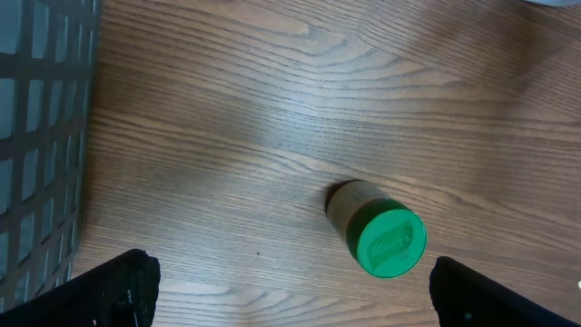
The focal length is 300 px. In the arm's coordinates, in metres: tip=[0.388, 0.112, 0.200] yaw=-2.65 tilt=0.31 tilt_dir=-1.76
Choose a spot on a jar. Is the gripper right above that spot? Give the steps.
Jar: at (381, 231)
Spot straight below the gripper: (249, 154)
Gap right in the image ≈ 0.103 m
Gap up in the image ≈ -0.054 m
Image right, in the arm's axes = (cos(yaw), sin(yaw)) = (cos(-2.65), sin(-2.65)) = (-0.882, -0.472)
Image up, in the arm's axes = (-sin(yaw), cos(yaw)) = (0.472, -0.882)
Move = gap right × image right + gap up × image up = 0.103 × (-0.882, -0.472) + (-0.054) × (0.472, -0.882) = (-0.116, -0.001) m
New position = tip + move = (0.388, 0.112) + (-0.116, -0.001) = (0.272, 0.111) m
Distance to move = √((-0.116)² + (-0.001)²) = 0.116 m
Lined up (within 0.02 m)? 0.116 ≥ 0.02, so no
